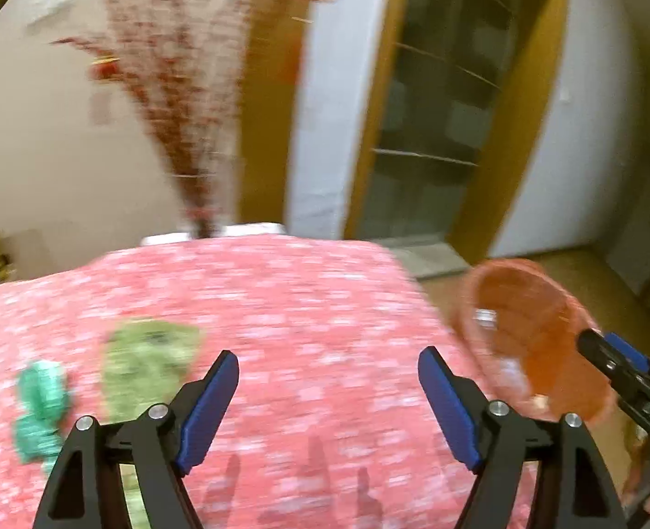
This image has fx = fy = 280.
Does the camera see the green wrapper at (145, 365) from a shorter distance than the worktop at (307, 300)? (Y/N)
Y
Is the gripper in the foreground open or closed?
It is open.
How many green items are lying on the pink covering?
Two green items.
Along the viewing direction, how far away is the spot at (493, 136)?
125.4cm
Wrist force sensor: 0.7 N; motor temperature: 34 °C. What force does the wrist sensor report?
The wrist sensor reports a force of 0.7 N.
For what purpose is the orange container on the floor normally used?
Holding rubbish.
